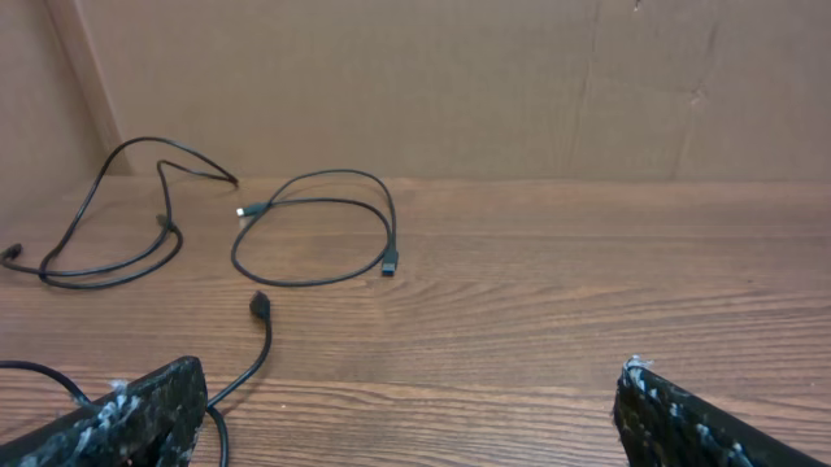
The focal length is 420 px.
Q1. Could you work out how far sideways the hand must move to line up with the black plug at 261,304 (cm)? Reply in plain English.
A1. Compared with the fingertips, the black plug at 261,304 sits off to the side by 14cm to the left.

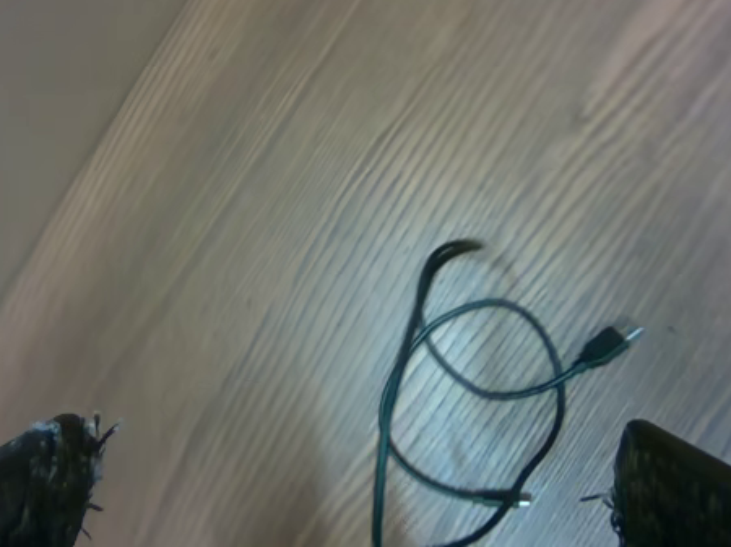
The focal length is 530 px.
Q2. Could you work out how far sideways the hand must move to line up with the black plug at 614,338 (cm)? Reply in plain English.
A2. Compared with the fingertips, the black plug at 614,338 sits off to the side by 16cm to the right.

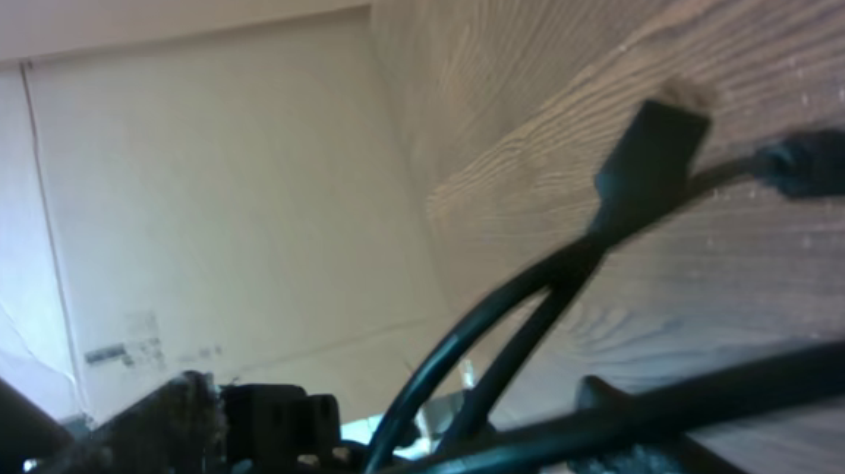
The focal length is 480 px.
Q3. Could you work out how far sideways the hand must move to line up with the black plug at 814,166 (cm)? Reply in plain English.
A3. Compared with the fingertips, the black plug at 814,166 sits off to the side by 16cm to the right.

